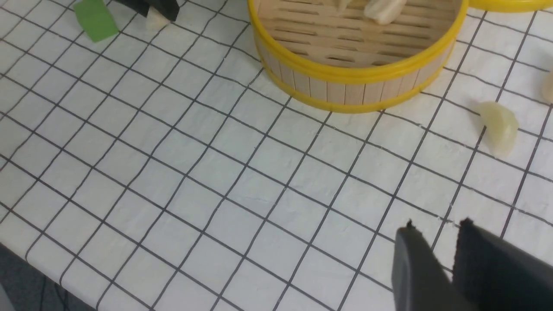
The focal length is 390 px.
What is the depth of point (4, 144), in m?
0.450
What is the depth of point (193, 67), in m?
0.466
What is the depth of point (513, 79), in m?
0.415
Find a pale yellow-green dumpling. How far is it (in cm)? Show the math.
Position in the image: (500, 121)
Opposite edges: (493, 102), (509, 153)
Size in pixels = √((509 − 493)² + (153 − 102)²) = 53 px
Physical size ≈ 5.2 cm
Distance = focal length × physical size / size in pixels = 390 × 5.2 / 53 = 38.3 cm
